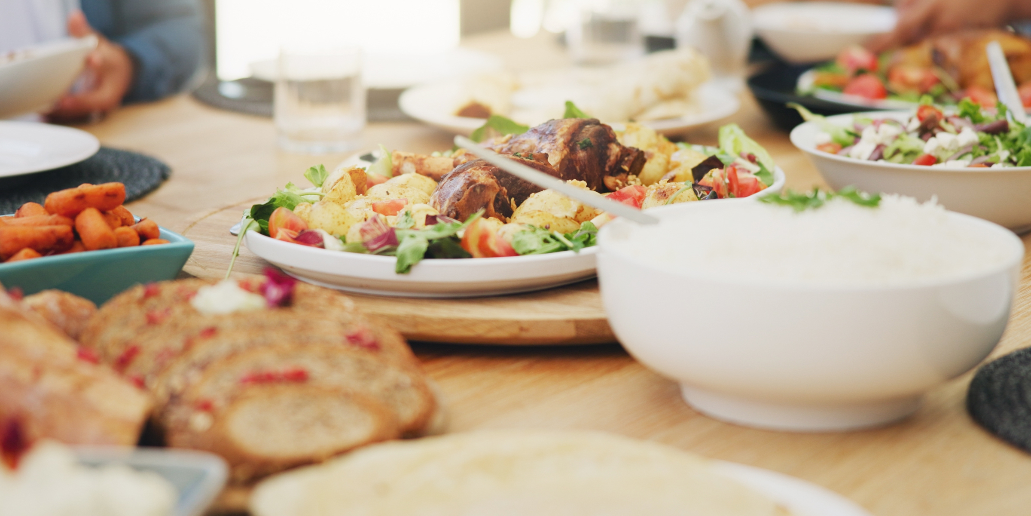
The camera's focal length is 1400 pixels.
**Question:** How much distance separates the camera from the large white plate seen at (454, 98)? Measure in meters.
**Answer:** 1.370 m

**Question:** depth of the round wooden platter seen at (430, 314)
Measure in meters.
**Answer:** 0.766 m

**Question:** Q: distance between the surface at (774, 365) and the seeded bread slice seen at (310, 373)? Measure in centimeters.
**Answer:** 20.9 cm

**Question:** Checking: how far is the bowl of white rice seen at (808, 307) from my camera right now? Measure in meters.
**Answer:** 0.623 m

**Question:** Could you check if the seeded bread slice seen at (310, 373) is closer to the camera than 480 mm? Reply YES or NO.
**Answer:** NO

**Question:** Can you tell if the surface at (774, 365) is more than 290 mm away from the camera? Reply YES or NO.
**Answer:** YES

